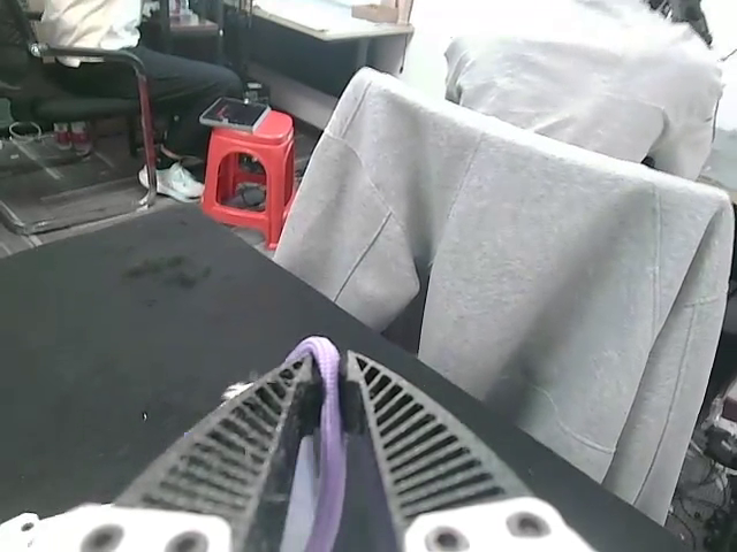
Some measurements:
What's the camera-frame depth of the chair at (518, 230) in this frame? 24.1 inches
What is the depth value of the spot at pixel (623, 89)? 33.1 inches
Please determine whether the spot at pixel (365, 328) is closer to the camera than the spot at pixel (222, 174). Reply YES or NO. YES
